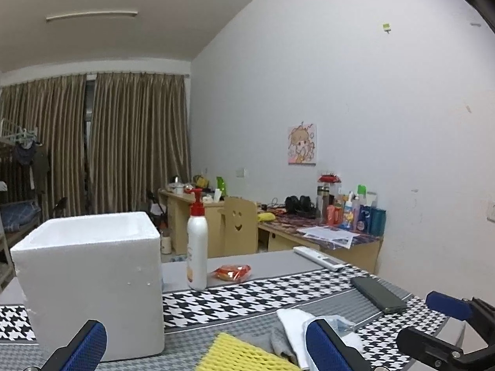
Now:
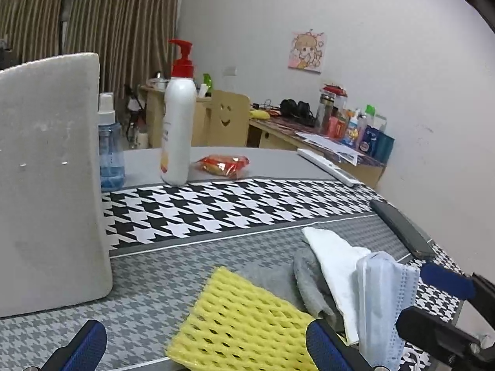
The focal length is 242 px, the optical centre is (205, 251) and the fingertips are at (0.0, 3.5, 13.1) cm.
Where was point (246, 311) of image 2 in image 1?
[235, 352]
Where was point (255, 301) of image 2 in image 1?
[241, 348]
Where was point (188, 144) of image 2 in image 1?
[206, 263]
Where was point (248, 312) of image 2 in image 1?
[236, 353]
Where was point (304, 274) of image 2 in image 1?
[275, 336]
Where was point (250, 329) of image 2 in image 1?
[238, 361]
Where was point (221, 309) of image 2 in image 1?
[222, 351]
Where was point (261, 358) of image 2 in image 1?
out of view
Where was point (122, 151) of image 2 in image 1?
[162, 267]
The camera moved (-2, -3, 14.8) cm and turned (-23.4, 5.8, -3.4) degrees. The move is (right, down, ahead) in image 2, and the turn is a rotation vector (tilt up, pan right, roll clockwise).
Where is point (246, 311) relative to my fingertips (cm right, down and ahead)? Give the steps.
Match in image 1: (235, 352)
Lens distortion: too large to triangulate
Depth ≈ 14.1 cm
Right of the camera = (x - centre x) · depth / focal length = (246 - 205) · 14.1 / 242 = 2.4 cm
Down from the camera = (y - centre y) · depth / focal length = (311 - 251) · 14.1 / 242 = 3.5 cm
Offset = (right, down, depth) - fingertips = (2.4, 3.5, 14.1) - (0.0, 3.5, 13.1) = (2.4, 0.0, 1.0) cm
Would closing now pinch that exact spot? maybe
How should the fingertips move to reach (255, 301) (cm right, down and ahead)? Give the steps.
Match in image 1: (241, 348)
Lens distortion: too large to triangulate
Depth ≈ 14.6 cm
Right of the camera ≈ 3.1 cm
Down from the camera ≈ 3.2 cm
Offset = (right, down, depth) - fingertips = (3.1, 3.2, 14.6) - (0.0, 3.5, 13.1) = (3.1, -0.3, 1.5) cm
Would closing now pinch that exact spot? no
